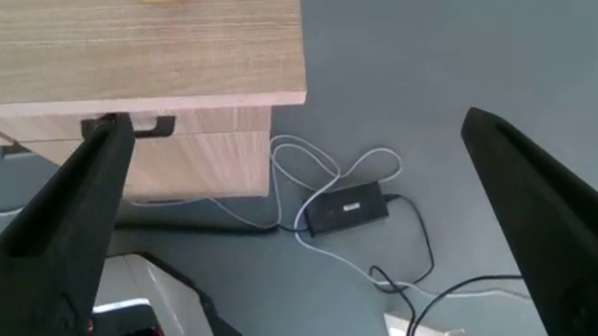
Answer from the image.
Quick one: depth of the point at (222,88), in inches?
Close to 15.3in.
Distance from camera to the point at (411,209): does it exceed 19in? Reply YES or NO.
YES.
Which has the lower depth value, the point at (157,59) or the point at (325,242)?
The point at (157,59) is closer.
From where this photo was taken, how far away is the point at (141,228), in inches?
It's 41.3in away.
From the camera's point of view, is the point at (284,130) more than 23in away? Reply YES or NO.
YES.
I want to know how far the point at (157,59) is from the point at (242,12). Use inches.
I get 3.8in.
